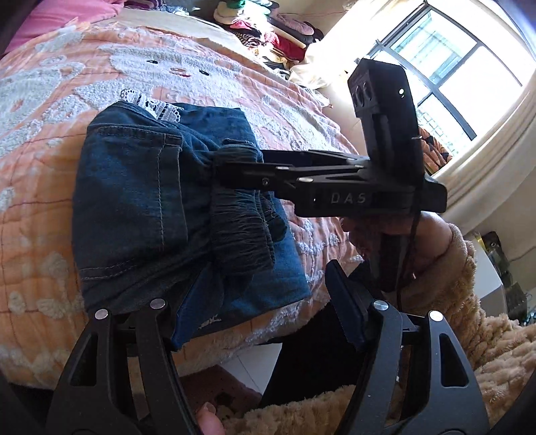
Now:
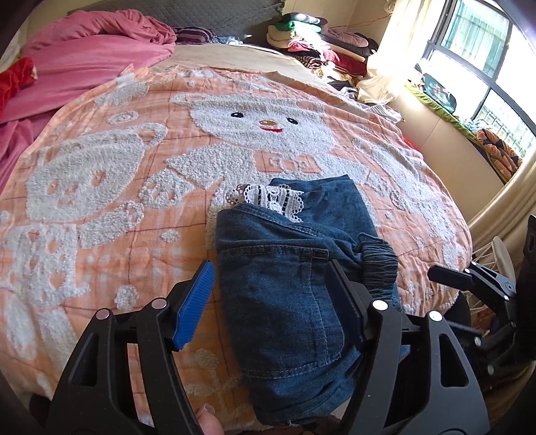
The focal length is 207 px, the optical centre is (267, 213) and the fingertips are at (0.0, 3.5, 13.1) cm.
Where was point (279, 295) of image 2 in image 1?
[121, 177]
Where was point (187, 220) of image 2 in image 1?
[74, 131]
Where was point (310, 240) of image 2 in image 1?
[166, 128]
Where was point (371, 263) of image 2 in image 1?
[223, 156]
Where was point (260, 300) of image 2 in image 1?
[97, 178]
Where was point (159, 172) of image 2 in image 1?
[65, 97]
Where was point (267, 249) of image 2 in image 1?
[119, 130]
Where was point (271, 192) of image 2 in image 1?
[151, 101]
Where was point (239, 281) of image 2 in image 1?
[85, 162]
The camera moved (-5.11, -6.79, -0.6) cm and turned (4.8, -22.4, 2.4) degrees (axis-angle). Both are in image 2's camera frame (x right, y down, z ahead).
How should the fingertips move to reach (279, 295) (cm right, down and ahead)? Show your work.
In image 1: (121, 177)
Lens distortion: too large to triangulate
Depth ≈ 13.5 cm
Right of the camera ≈ 0.9 cm
Down from the camera ≈ 5.7 cm
From the fingertips = (right, down, depth) - fingertips = (0.9, 5.7, 13.5) - (0.0, 3.5, 13.1) = (0.9, 2.2, 0.4) cm
If I closed now, would that point be between the fingertips? no
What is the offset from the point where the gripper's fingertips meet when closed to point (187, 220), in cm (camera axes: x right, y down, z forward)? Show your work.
In image 1: (74, 131)
Lens distortion: too large to triangulate
Depth ≈ 19.9 cm
Right of the camera ≈ -8.1 cm
Down from the camera ≈ 0.7 cm
From the fingertips = (right, down, depth) - fingertips = (-8.1, 0.7, 19.9) - (0.0, 3.5, 13.1) = (-8.1, -2.8, 6.8) cm
If I closed now, would that point be between the fingertips? no
